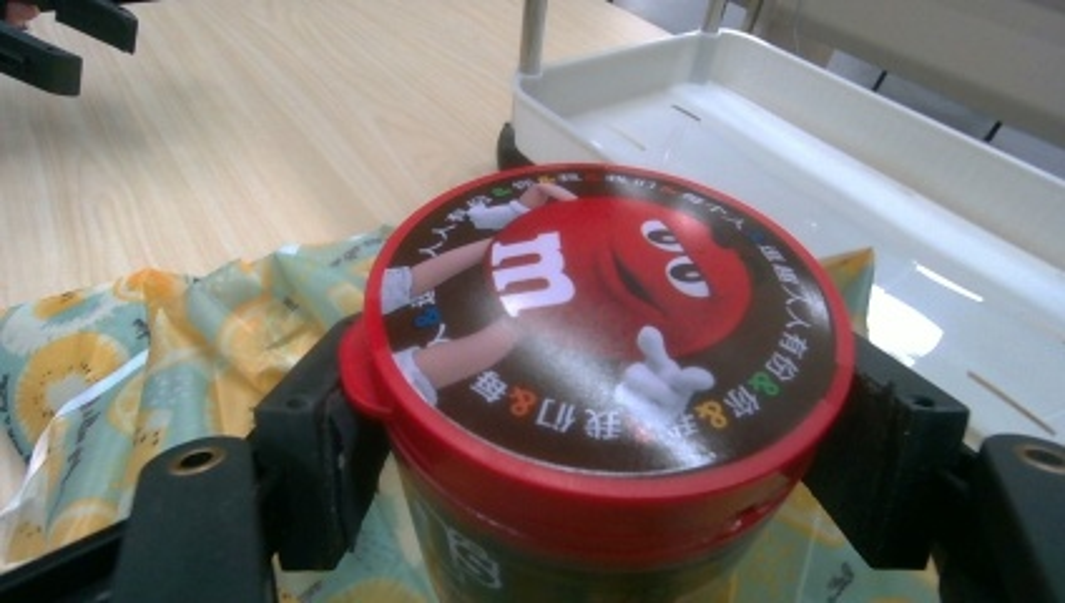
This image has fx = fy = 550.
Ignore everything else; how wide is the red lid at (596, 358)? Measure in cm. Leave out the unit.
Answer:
6.5
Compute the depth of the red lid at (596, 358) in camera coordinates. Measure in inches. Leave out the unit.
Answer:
2.7
